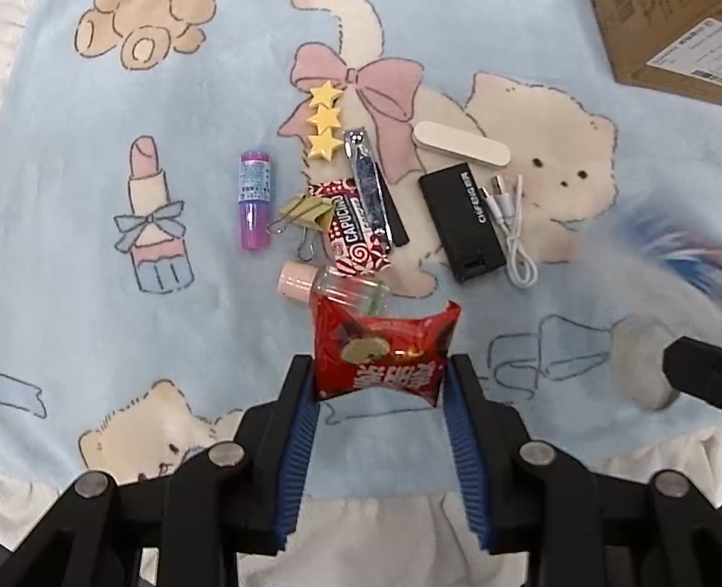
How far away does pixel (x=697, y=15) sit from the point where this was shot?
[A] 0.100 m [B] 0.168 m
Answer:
[B]
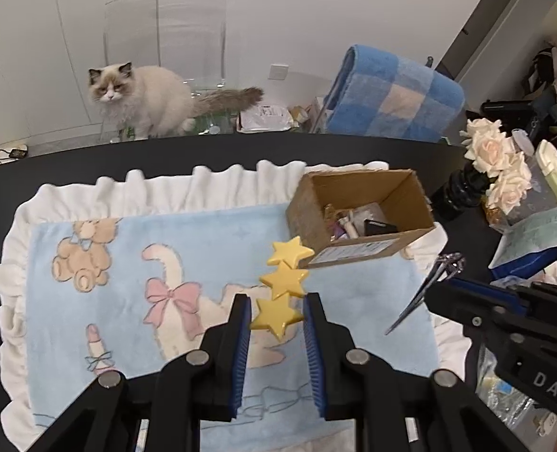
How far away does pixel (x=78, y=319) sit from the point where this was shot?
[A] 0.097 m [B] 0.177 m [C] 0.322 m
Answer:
[C]
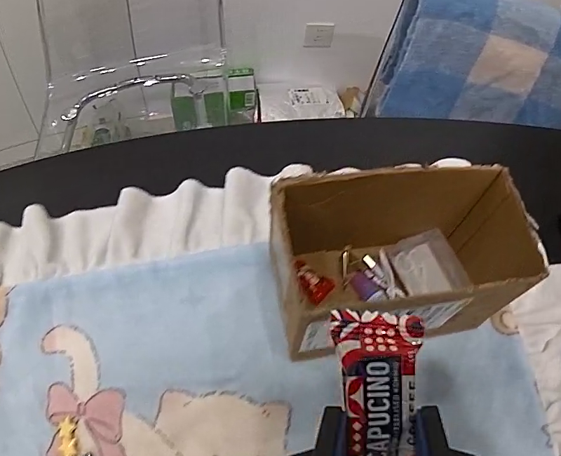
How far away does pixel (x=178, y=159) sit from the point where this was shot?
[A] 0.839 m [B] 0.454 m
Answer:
[B]
